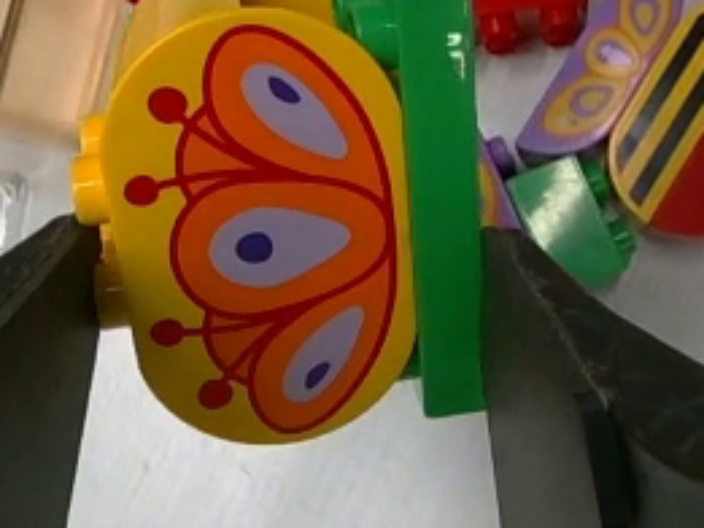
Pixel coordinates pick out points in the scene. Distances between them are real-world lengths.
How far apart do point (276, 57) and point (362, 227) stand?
26mm

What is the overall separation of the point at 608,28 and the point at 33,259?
7.15 inches

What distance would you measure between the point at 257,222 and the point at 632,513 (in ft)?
0.237

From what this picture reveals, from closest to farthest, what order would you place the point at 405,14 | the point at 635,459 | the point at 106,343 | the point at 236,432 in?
1. the point at 635,459
2. the point at 405,14
3. the point at 236,432
4. the point at 106,343

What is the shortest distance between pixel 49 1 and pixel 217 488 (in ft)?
0.523

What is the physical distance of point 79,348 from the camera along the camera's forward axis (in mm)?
137

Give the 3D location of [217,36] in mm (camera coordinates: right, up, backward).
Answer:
(-16, 27, -124)

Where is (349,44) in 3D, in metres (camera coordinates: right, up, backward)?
(0.000, 0.027, -0.128)

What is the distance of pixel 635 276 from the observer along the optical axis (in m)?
0.292

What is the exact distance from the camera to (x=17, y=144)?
33.0cm

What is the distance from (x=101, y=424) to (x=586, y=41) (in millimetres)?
178

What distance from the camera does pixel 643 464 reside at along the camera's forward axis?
2.86 inches

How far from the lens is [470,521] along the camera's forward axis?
298 millimetres

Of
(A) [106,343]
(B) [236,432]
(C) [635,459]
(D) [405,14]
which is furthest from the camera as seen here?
(A) [106,343]

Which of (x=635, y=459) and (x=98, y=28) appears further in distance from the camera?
(x=98, y=28)

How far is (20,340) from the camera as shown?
11.1 centimetres

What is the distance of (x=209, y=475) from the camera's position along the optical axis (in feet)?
1.026

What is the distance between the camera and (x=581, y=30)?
11.03 inches

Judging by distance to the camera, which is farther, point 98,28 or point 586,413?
point 98,28

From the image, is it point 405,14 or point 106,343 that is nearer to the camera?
point 405,14

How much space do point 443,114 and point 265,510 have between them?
200 mm

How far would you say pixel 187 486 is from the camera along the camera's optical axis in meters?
0.314

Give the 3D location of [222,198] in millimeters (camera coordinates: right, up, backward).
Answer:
(-16, 9, -134)
